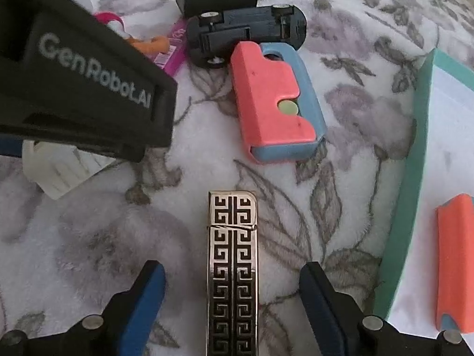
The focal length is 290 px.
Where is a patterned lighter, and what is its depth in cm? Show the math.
Location: (233, 290)
Edges: (207, 287), (258, 288)
Span in pixels = √((258 − 207)² + (288 − 287)²) = 51 px
Physical span ≈ 1.9 cm
Depth = focal length × physical span ÷ span in pixels = 290 × 1.9 ÷ 51 = 10.8 cm
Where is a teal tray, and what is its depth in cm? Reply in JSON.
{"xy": [403, 235], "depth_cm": 10.3}
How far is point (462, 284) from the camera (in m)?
0.093
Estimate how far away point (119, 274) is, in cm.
11.9
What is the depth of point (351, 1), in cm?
19.6
